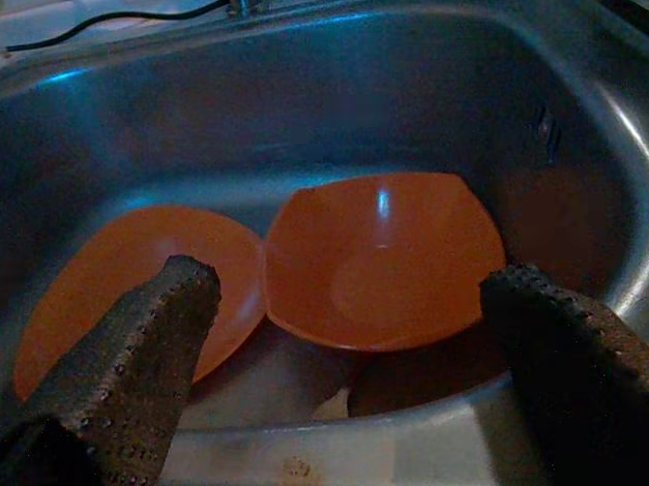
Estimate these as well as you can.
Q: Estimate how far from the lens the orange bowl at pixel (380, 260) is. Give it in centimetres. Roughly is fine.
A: about 36 cm
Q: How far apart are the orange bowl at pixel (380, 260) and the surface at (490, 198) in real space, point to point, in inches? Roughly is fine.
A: about 4 in
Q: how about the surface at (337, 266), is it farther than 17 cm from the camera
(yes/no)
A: yes
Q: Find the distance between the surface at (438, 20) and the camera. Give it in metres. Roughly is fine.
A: about 0.31 m
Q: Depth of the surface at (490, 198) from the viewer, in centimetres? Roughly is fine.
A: about 32 cm
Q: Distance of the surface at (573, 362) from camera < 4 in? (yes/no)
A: yes
